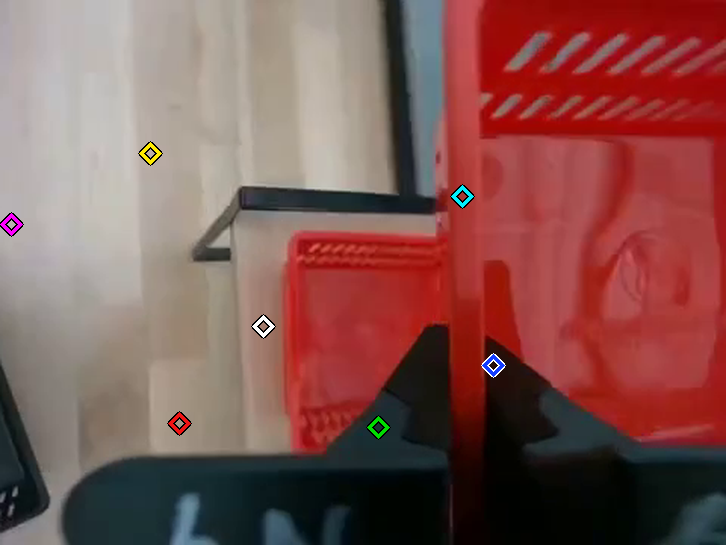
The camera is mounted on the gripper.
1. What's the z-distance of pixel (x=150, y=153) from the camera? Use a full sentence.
From where the picture was taken, pixel (x=150, y=153) is about 39.6 centimeters away.
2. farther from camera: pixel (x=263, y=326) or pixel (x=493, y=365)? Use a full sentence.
Between pixel (x=263, y=326) and pixel (x=493, y=365), the greater distance from the camera belongs to pixel (x=263, y=326).
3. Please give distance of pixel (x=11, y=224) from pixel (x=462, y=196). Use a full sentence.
The estimated distance from pixel (x=462, y=196) to pixel (x=11, y=224) is 38.3 centimeters.
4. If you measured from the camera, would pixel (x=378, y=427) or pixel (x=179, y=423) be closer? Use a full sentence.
From the camera's viewpoint, the closer of pixel (x=378, y=427) and pixel (x=179, y=423) is pixel (x=378, y=427).
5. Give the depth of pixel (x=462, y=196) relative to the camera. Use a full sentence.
The camera is separated from pixel (x=462, y=196) by 7.0 centimeters.
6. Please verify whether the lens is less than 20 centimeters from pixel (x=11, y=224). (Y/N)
N
